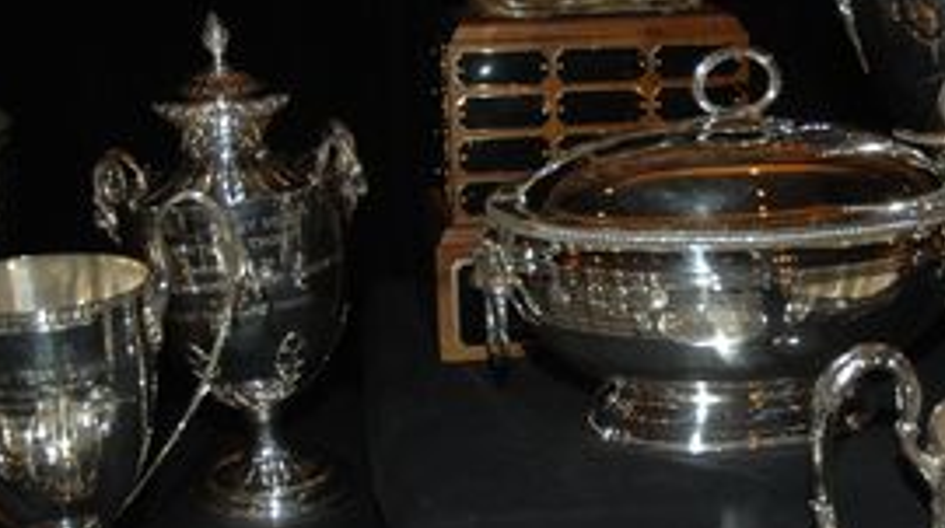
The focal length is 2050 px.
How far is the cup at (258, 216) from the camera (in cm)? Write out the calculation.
Endpoints: (207, 15), (283, 525)
Physical span ≈ 40.1 cm
Apparent span = √((283 - 207)² + (525 - 15)²) = 516 px
Distance = focal length × physical span / apparent span = 2050 × 40.1 / 516 = 159.3 cm
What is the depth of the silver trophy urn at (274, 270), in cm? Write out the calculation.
Endpoints: (207, 15), (283, 525)
Physical span ≈ 40.1 cm
Apparent span = √((283 - 207)² + (525 - 15)²) = 516 px
Distance = focal length × physical span / apparent span = 2050 × 40.1 / 516 = 159.3 cm
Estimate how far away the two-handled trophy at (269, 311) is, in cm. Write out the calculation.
Endpoints: (209, 15), (284, 525)
Physical span ≈ 40.0 cm
Apparent span = √((284 - 209)² + (525 - 15)²) = 515 px
Distance = focal length × physical span / apparent span = 2050 × 40.0 / 515 = 159.2 cm
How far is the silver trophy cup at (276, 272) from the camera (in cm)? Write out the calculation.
Endpoints: (209, 15), (285, 525)
Physical span ≈ 40.0 cm
Apparent span = √((285 - 209)² + (525 - 15)²) = 516 px
Distance = focal length × physical span / apparent span = 2050 × 40.0 / 516 = 158.9 cm
